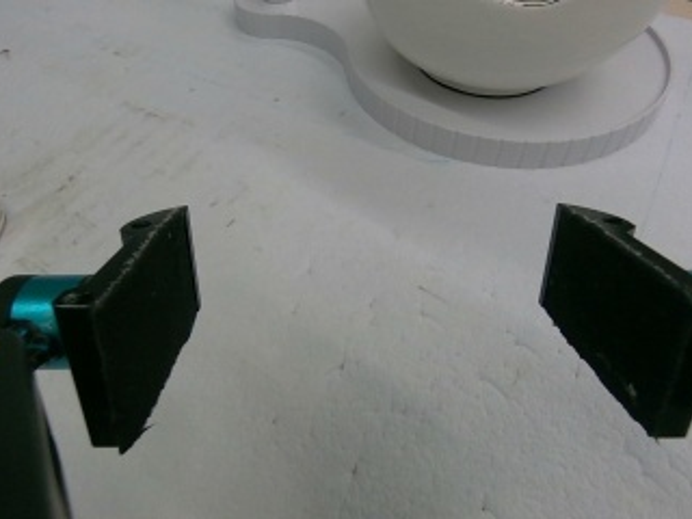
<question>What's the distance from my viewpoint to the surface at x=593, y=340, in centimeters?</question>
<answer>about 9.4 cm</answer>
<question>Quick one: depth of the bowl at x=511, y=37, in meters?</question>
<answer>about 0.176 m</answer>
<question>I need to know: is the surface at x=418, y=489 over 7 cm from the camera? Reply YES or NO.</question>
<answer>YES</answer>
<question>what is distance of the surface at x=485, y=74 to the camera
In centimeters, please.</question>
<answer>about 19.7 cm</answer>
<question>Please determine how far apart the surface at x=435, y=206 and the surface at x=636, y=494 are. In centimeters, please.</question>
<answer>about 11.7 cm</answer>
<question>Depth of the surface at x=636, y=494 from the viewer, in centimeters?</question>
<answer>about 13.0 cm</answer>
